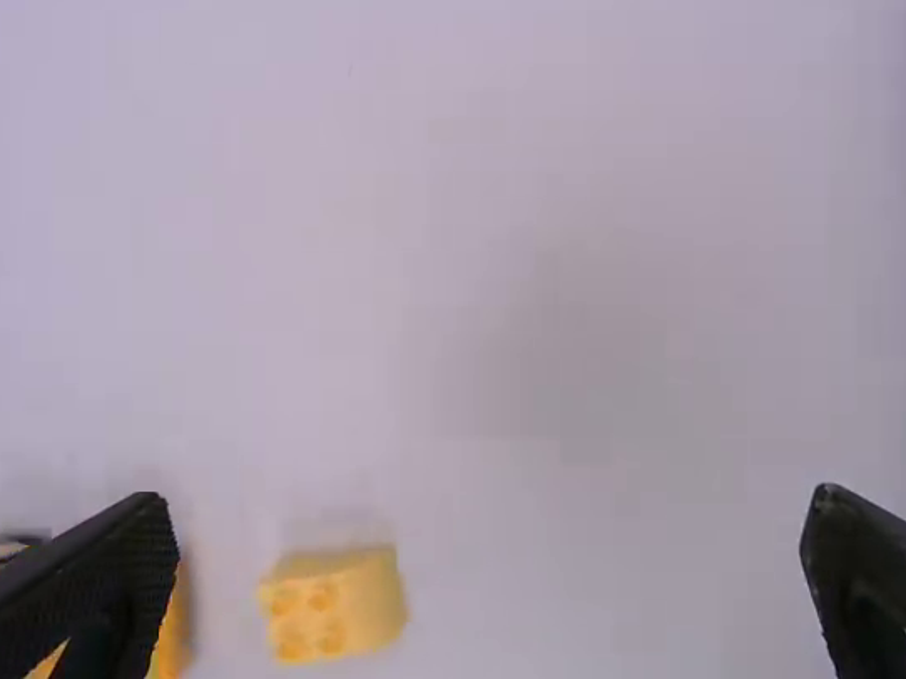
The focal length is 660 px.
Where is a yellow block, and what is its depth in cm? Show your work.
Pixel: (333, 604)
Endpoints: (268, 614), (402, 592)
Size in the image = √((402 - 268)² + (614 - 592)²) = 136 px
Real size ≈ 5.0 cm
Distance = focal length × real size / size in the image = 660 × 5.0 / 136 = 24.3 cm
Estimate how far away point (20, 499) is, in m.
0.27
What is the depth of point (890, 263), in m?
0.24
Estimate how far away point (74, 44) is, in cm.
26.2
